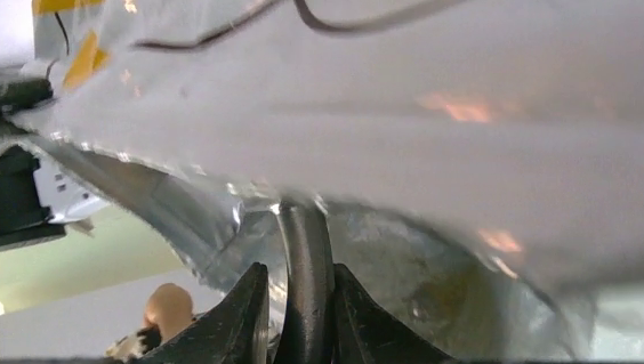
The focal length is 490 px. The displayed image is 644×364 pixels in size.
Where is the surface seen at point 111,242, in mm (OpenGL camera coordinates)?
(-834, -240, -1896)

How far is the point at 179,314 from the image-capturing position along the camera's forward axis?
1.065m

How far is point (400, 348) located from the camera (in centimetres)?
8.0

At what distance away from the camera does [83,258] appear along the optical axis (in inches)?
75.37

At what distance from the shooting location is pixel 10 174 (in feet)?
1.447

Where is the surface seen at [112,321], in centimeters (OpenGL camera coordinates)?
(-87.0, -57.9, -196.9)

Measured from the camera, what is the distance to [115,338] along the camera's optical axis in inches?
76.34

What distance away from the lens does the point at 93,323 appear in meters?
1.963

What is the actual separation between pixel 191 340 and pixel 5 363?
0.174 ft

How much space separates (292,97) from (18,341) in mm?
2316

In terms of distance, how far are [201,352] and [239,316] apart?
18 mm

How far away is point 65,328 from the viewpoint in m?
1.949

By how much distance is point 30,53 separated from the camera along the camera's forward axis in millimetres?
661

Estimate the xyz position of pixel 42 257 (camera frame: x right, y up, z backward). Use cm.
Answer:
(-108.5, -29.2, -184.0)

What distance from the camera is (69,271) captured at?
194.2 cm
